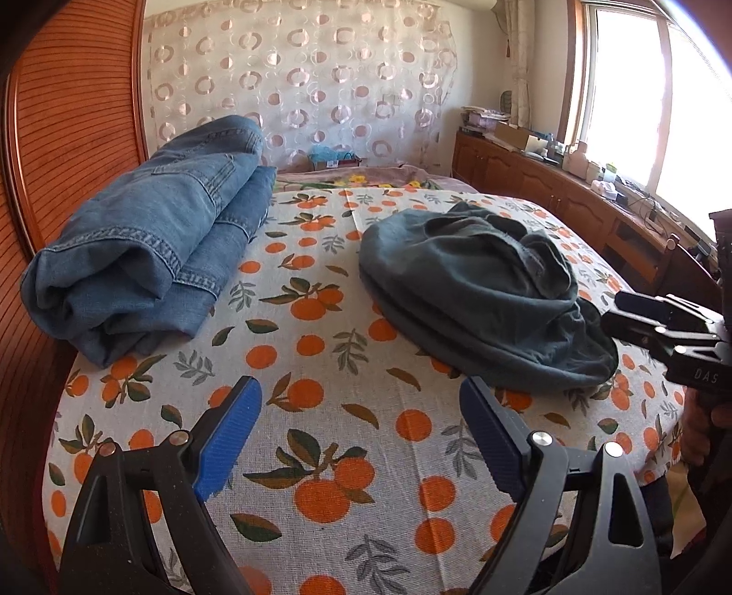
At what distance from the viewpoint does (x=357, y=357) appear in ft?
0.536

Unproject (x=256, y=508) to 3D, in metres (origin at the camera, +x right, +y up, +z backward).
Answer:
(-0.045, -0.089, -0.096)

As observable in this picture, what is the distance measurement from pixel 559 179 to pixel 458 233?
4.513 feet

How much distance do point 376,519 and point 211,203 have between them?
0.215m

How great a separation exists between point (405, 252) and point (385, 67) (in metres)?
1.870

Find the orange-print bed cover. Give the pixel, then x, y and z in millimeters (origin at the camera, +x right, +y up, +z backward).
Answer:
[320, 439], at (-19, -63, -125)

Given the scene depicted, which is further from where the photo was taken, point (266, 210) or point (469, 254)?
point (266, 210)

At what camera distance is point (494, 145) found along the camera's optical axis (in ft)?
4.559

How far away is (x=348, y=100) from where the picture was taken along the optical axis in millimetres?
1447

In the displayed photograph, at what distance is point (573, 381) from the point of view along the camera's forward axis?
0.133 m

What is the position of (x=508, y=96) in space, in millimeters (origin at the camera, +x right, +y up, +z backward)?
(1064, 1506, -1383)

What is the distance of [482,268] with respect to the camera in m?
0.156

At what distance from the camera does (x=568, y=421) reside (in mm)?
129

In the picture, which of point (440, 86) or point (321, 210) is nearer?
point (321, 210)

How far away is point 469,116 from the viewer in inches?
60.66

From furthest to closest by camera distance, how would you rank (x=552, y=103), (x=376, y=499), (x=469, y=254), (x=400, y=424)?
(x=552, y=103)
(x=469, y=254)
(x=400, y=424)
(x=376, y=499)

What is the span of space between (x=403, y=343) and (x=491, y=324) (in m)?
0.055

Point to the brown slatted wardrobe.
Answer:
(69,137)

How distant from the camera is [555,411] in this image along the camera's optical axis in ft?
0.443
